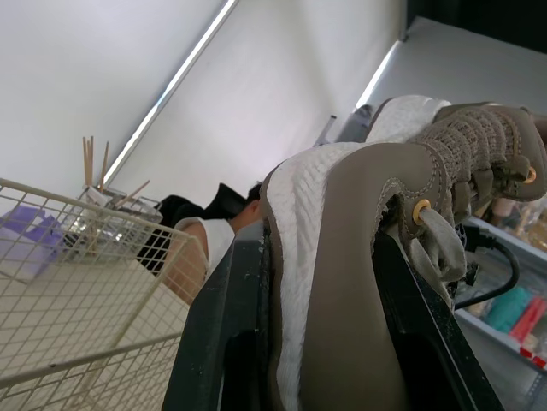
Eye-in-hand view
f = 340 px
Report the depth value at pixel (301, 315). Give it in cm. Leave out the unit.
6.4
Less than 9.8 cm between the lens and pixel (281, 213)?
yes
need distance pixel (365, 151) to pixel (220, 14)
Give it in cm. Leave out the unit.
119.3
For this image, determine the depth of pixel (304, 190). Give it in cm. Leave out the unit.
8.0
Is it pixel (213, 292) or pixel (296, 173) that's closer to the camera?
pixel (213, 292)
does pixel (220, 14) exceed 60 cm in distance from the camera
yes
